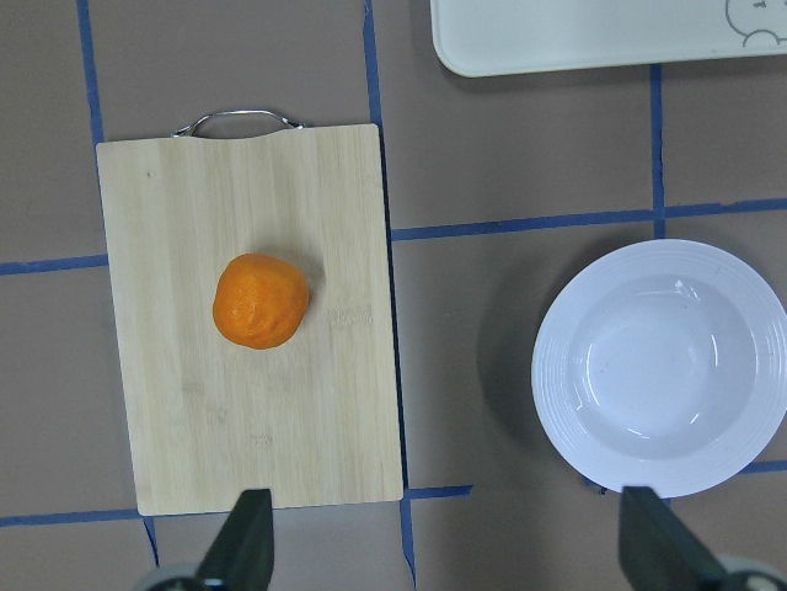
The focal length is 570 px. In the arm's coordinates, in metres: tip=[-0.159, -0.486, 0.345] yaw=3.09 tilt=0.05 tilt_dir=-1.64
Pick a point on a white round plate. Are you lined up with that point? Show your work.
White round plate: pixel (659, 357)
Where the gripper would land: (413, 336)
Error right in the image ≈ 0.220 m
Error up in the image ≈ -0.025 m
Image right, in the arm's axes = (cos(yaw), sin(yaw)) = (cos(3.09), sin(3.09)) = (-0.999, 0.052)
Image up, in the arm's axes = (-sin(yaw), cos(yaw)) = (-0.052, -0.999)
Move = error right × image right + error up × image up = 0.220 × (-0.999, 0.052) + (-0.025) × (-0.052, -0.999) = (-0.218, 0.036) m
Target = tip + move = (-0.159, -0.486) + (-0.218, 0.036) = (-0.377, -0.450) m
Distance to move = √((-0.218)² + 0.036²) = 0.221 m
Lined up (within 0.02 m)? 0.221 ≥ 0.02, so no
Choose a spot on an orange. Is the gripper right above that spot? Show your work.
Orange: pixel (261, 302)
Where the gripper would land: (413, 336)
Error right in the image ≈ -0.114 m
Error up in the image ≈ 0.040 m
Image right, in the arm's axes = (cos(yaw), sin(yaw)) = (cos(3.09), sin(3.09)) = (-0.999, 0.052)
Image up, in the arm's axes = (-sin(yaw), cos(yaw)) = (-0.052, -0.999)
Move = error right × image right + error up × image up = -0.114 × (-0.999, 0.052) + 0.040 × (-0.052, -0.999) = (0.112, -0.046) m
Target = tip + move = (-0.159, -0.486) + (0.112, -0.046) = (-0.047, -0.532) m
Distance to move = √(0.112² + (-0.046)²) = 0.121 m
Lined up (within 0.02 m)? 0.121 ≥ 0.02, so no
